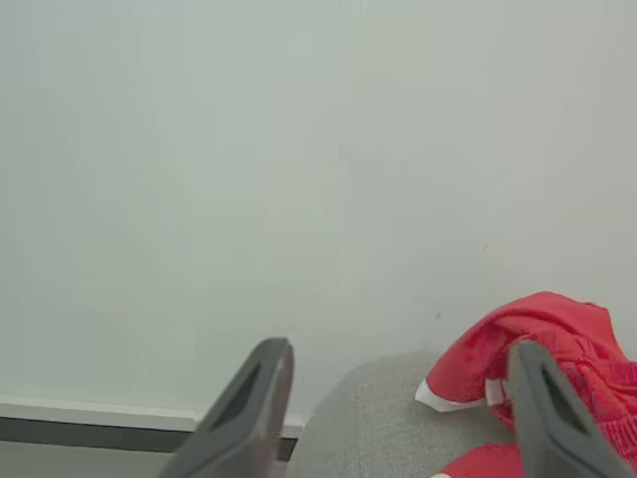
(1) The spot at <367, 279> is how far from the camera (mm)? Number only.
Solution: 653
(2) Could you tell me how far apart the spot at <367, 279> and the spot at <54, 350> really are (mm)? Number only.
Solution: 380
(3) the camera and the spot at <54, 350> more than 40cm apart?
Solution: yes
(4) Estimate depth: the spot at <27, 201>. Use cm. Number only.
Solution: 63.1
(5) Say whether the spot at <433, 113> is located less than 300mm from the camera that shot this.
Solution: no
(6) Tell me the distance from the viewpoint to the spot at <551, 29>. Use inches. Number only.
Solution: 21.9
